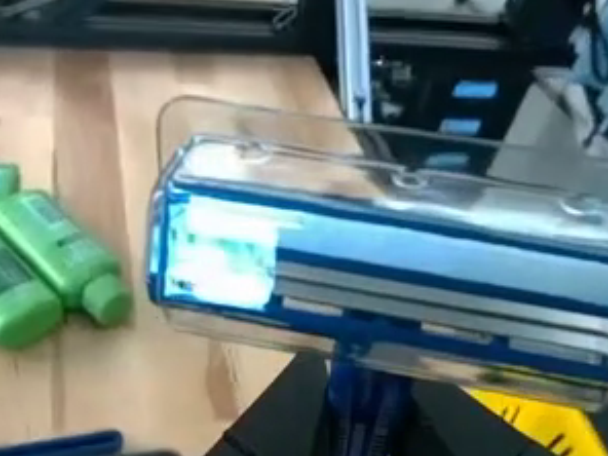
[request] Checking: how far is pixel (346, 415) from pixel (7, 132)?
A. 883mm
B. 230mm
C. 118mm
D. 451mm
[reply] D
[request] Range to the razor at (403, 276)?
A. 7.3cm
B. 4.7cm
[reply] A
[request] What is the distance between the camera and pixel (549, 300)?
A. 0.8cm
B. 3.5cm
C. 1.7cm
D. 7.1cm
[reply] D
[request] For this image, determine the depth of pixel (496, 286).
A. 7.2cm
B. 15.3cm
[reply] A
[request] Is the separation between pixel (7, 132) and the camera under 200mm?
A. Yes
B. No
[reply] B
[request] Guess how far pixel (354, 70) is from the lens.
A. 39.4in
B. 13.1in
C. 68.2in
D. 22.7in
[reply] D
